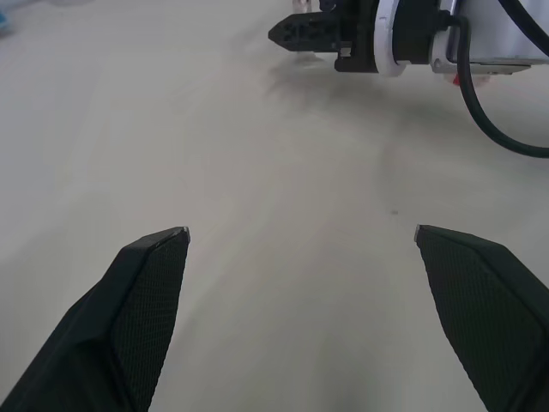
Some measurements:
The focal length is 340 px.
1. Ranking the spot at pixel column 451, row 310 and the spot at pixel column 381, row 21 by distance from the camera, which comes out farther?
the spot at pixel column 381, row 21
2. Tell me the distance between the camera and the spot at pixel column 337, row 69. Round it. Say it as you would aloud.
twenty-seven centimetres
3. Work out how far the spot at pixel column 336, row 61 is from the camera's viewpoint. Round it. Say it as you would aloud.
twenty-seven centimetres
4. What's the range from the camera to the spot at pixel column 425, row 237? Round it. Say it as you would aloud.
ten centimetres
5. How much deeper does the spot at pixel column 254, row 242 sit in the image than the spot at pixel column 88, row 312? Round it. Say it as you would aloud.
sixteen centimetres
